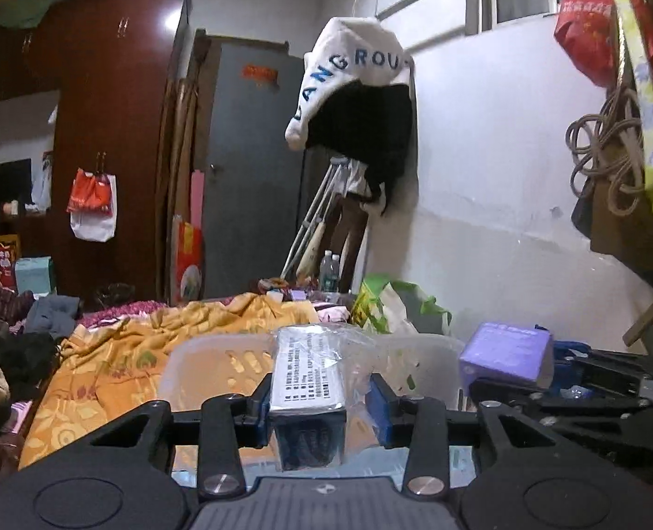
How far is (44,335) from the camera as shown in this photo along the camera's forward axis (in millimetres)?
835

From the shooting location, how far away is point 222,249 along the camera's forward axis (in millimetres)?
2572

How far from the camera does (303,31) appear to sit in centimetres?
247.3

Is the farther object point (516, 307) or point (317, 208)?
point (317, 208)

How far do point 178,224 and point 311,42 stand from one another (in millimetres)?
1866

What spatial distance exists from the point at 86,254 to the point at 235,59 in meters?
1.749

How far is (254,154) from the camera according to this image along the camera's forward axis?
2.487 m

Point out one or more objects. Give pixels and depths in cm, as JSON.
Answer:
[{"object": "purple box", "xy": [507, 359], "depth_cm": 18.5}, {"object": "basket", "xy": [211, 368], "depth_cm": 28.2}, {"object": "orange patterned blanket", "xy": [146, 345], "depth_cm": 90.9}]

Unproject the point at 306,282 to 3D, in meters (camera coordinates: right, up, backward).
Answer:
(-0.108, -0.092, -1.831)

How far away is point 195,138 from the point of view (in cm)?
239.9

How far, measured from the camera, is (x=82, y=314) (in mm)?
1125

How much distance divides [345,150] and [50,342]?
48.34 inches

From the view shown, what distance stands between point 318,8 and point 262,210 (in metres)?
1.899

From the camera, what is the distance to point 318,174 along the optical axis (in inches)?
101.90

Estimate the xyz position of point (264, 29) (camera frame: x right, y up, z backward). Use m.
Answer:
(-0.497, 1.983, -2.377)

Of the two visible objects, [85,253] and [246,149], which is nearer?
[85,253]

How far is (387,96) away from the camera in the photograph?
1.251 metres
